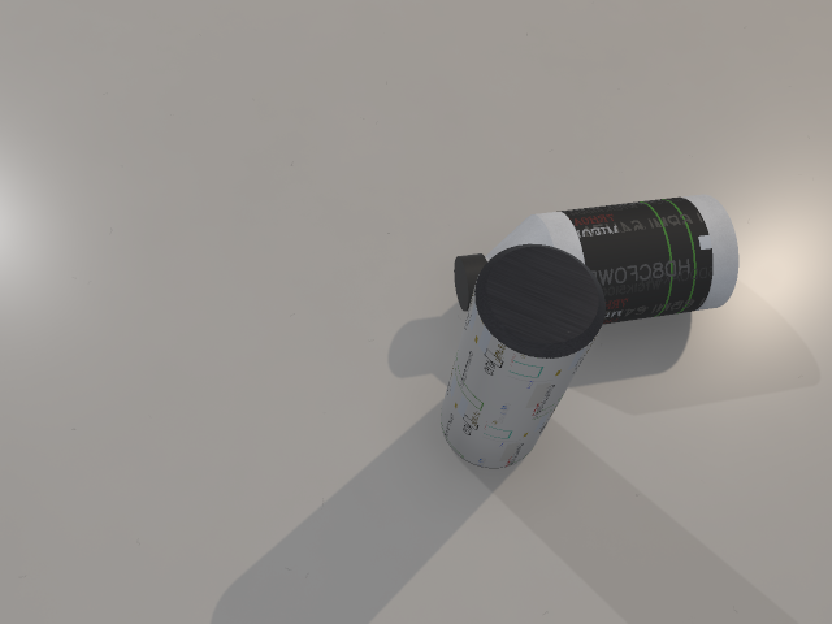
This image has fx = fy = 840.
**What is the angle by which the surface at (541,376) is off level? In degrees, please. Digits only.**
90

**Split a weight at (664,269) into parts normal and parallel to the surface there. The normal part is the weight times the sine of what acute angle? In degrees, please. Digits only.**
48

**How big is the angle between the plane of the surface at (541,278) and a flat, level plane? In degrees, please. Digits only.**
0

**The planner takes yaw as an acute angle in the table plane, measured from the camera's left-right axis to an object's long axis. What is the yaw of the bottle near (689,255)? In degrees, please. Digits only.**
12

